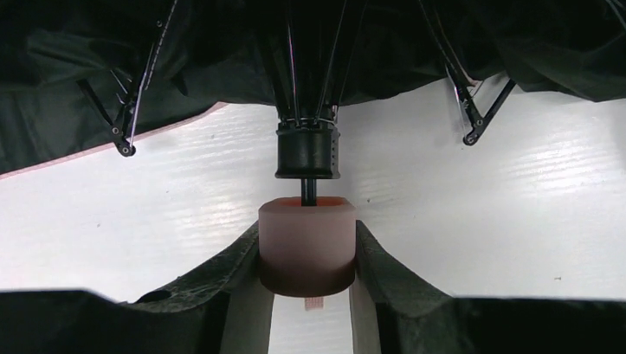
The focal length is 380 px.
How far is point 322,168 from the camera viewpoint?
0.380 feet

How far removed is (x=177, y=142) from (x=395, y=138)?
10.7 centimetres

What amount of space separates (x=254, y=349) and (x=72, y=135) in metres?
0.143

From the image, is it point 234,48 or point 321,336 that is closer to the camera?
point 234,48

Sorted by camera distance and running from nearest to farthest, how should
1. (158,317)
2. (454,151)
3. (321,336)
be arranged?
(158,317)
(454,151)
(321,336)

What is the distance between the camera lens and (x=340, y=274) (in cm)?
11.2

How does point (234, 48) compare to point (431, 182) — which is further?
point (431, 182)

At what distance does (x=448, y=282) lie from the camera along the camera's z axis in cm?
20.5

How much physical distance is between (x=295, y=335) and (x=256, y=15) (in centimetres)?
17.0

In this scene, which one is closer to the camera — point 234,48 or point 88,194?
point 234,48

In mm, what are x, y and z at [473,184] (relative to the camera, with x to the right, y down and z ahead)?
(83, 4, 192)

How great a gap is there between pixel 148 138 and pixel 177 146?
0.046 ft

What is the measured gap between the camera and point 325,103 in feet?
0.377

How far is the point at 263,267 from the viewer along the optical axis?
0.373ft

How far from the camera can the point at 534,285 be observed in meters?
0.206

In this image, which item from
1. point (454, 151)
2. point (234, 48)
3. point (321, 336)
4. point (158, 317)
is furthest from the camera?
point (321, 336)

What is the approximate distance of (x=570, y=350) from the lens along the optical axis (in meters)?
0.030

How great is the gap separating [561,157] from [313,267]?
0.155m

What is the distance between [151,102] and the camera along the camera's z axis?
0.590ft

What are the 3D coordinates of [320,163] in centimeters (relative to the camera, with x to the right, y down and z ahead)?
(0.2, -0.4, 11.5)

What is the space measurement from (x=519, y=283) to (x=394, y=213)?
0.280ft

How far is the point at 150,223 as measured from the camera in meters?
0.196

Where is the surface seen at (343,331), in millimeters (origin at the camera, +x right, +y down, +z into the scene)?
(17, 88, 212)
